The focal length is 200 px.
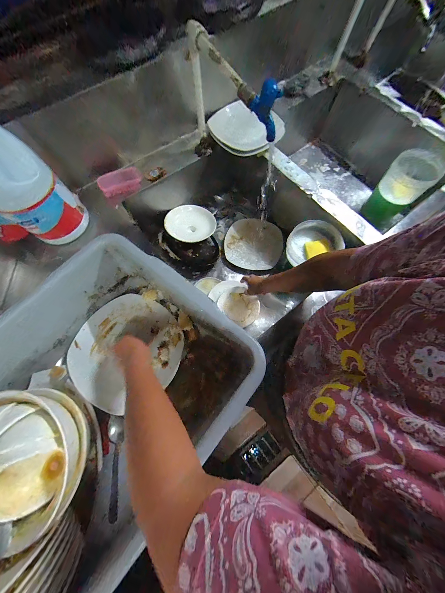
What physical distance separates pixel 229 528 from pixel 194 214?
33.46 inches

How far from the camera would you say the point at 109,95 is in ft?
2.049

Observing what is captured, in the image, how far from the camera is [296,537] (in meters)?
0.129

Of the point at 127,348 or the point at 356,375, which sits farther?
the point at 127,348

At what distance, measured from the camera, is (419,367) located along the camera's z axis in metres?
0.164

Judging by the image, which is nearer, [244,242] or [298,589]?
[298,589]

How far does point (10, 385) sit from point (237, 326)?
507mm

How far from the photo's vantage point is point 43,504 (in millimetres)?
328

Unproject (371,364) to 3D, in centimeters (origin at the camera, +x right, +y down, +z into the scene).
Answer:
(15.3, 7.0, 20.6)

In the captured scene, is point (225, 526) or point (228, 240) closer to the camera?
point (225, 526)

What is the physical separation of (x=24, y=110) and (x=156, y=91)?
394 millimetres

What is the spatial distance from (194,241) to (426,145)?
1.009m

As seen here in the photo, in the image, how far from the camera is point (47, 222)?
518 millimetres

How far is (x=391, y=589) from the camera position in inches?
4.03

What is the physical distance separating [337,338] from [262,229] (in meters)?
0.701

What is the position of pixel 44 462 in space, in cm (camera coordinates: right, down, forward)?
(-31.3, 29.2, 35.3)

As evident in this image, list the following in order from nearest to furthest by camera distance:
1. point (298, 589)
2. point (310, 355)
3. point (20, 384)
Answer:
1. point (298, 589)
2. point (310, 355)
3. point (20, 384)

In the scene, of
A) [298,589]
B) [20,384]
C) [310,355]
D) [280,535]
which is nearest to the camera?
[298,589]

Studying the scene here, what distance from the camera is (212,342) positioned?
47.3 cm

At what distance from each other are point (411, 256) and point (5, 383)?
74.3 centimetres

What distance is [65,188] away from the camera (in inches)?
20.87

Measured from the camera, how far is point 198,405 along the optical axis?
0.401 meters

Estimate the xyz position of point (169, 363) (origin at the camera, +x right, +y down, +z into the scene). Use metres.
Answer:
(-0.117, 0.148, 0.447)
